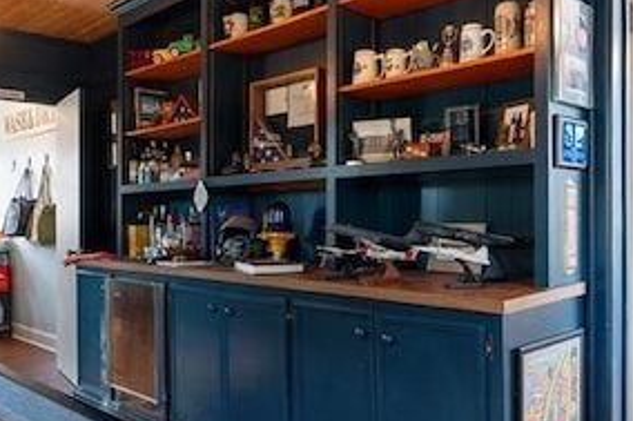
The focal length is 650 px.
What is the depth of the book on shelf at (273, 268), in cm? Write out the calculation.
Endpoints: (234, 267), (304, 267)
Real span ≈ 32.5 cm
Span in the image = 304 - 234 = 70 px
Distance from the camera = focal length × real span / span in the image = 650 × 32.5 / 70 = 301.8 cm
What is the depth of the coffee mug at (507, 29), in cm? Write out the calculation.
Endpoints: (507, 0), (507, 52)
Real span ≈ 20.1 cm
Span in the image = 52 - 0 = 52 px
Distance from the camera = focal length × real span / span in the image = 650 × 20.1 / 52 = 251.3 cm
